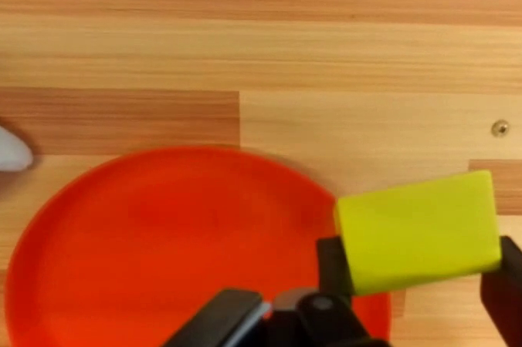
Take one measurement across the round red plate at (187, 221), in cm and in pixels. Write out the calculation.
Physical size ≈ 15.7 cm
Edge pixels: (10, 338), (297, 173)
Size in the image = √((297 - 10)² + (338 - 173)²) = 331 px
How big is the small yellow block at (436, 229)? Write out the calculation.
Physical size ≈ 4.0 cm
Edge pixels: (345, 248), (496, 218)
Size in the image = √((496 - 345)² + (248 - 218)²) = 154 px
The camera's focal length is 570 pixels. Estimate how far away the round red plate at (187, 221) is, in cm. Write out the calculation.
Depth = focal length · physical size / size in the image = 570 · 15.7 / 331 = 27.0 cm
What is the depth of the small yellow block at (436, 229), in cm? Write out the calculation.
Depth = focal length · physical size / size in the image = 570 · 4.0 / 154 = 14.8 cm
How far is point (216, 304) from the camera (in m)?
0.122
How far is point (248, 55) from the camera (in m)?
0.236
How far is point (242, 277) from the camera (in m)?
0.273
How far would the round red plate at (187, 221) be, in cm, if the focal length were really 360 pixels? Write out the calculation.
Depth = focal length · physical size / size in the image = 360 · 15.7 / 331 = 17.1 cm
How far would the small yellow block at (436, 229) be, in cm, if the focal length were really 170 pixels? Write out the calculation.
Depth = focal length · physical size / size in the image = 170 · 4.0 / 154 = 4.4 cm
